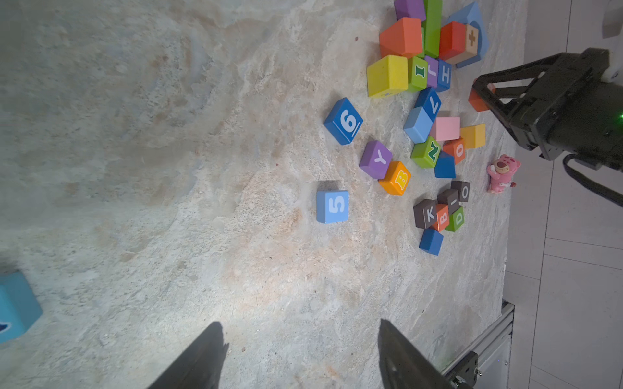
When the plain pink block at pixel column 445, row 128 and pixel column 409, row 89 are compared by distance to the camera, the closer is pixel column 409, row 89.
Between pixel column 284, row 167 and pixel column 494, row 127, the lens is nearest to pixel column 284, row 167.
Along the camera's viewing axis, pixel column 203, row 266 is 7 in out.
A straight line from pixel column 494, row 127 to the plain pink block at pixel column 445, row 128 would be 8 in long.
